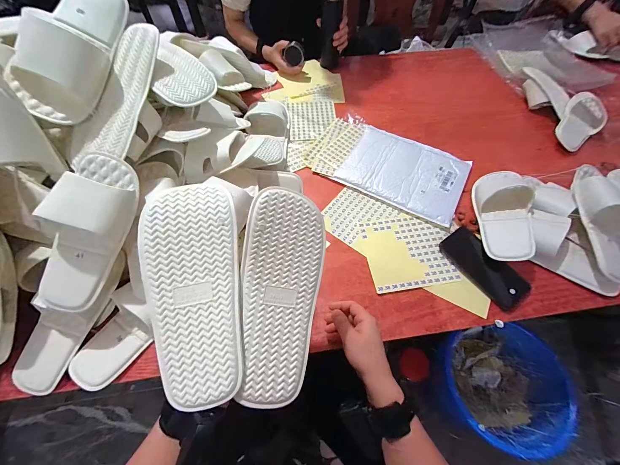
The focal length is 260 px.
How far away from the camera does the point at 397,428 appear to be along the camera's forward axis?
0.34m

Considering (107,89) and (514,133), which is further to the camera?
(514,133)

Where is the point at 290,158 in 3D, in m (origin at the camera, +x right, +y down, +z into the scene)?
(-0.048, -0.186, 0.658)

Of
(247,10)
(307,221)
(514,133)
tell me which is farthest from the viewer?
(247,10)

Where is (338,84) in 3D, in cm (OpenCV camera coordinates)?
(8.9, -46.3, 82.0)

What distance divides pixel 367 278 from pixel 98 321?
47.3 centimetres

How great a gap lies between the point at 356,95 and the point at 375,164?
28.5cm

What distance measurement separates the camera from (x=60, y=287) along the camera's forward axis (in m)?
0.38

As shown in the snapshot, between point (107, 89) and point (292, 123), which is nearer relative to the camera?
point (107, 89)

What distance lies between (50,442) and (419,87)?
1.53m

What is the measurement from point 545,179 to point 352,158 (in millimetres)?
416

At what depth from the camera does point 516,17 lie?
1.08 metres

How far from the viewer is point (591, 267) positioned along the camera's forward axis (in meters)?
0.48

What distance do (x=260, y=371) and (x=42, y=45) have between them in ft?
1.79

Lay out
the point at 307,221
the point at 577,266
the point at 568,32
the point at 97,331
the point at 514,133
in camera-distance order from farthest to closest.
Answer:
the point at 568,32 > the point at 514,133 > the point at 577,266 > the point at 97,331 > the point at 307,221

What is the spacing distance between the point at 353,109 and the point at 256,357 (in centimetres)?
69.2

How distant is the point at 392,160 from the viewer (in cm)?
63.5

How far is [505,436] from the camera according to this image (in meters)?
0.59

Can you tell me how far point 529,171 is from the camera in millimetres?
602

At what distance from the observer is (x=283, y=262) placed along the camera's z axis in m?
0.31

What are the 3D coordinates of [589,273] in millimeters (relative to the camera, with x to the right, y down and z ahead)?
(515, 76, 484)

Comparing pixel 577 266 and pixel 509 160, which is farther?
pixel 509 160

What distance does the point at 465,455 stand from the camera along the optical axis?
27.86 inches
